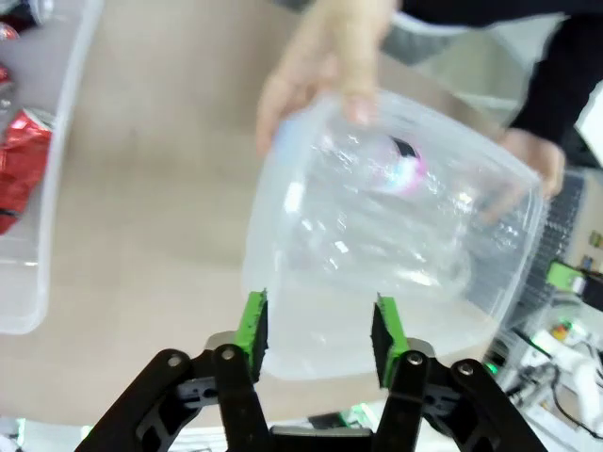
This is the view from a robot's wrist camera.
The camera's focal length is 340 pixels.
Query: I want to know how far the spot at pixel (358, 382) is from the camera. In cm, please. Roughly is fine.
Result: about 59 centimetres
Query: I want to know how far the spot at pixel (198, 56) is from the camera. In cm, please. Roughly is fine.
Result: about 31 centimetres
Query: I want to know how far the spot at pixel (98, 198) is from the camera. In cm, please. Roughly is fine.
Result: about 31 centimetres
Query: I want to know how far the spot at pixel (49, 404) is from the camera. In cm, please. Roughly is fine.
Result: about 35 centimetres
